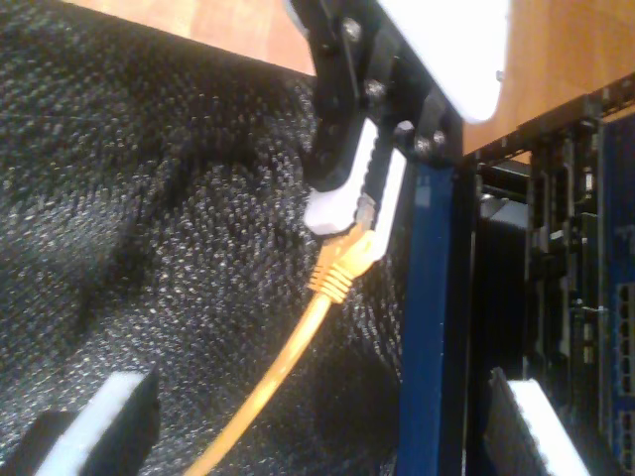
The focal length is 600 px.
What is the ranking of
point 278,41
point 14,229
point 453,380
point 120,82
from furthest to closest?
point 278,41 > point 453,380 > point 120,82 > point 14,229

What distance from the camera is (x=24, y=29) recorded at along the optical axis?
50.2 cm

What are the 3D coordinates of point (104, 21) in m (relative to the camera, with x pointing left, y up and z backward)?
(0.193, 0.189, -0.535)

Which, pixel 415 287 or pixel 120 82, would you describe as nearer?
pixel 120 82

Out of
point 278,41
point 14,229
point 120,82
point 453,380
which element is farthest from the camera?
point 278,41

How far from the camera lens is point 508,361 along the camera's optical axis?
671 mm

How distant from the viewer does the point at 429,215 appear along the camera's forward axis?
0.700 m

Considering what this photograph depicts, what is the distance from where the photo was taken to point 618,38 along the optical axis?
192.5 centimetres

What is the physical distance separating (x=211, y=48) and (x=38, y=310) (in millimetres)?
284

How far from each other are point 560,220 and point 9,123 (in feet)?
1.554

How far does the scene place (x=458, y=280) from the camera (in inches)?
26.95

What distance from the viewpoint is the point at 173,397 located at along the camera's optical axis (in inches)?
20.35

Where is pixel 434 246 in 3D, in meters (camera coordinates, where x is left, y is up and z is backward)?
(-0.126, -0.012, -0.695)

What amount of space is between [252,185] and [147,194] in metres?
0.096

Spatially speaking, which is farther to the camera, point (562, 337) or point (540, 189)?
point (540, 189)

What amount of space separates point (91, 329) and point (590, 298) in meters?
0.409

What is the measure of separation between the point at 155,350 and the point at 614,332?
1.228 feet

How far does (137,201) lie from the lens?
0.526m

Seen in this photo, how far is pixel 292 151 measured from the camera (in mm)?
593

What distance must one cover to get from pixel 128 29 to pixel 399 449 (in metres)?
0.470

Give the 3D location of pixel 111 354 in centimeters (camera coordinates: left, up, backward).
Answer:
(17.6, -9.8, -50.2)

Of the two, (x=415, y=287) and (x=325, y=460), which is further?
(x=415, y=287)

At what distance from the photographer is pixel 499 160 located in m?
0.687
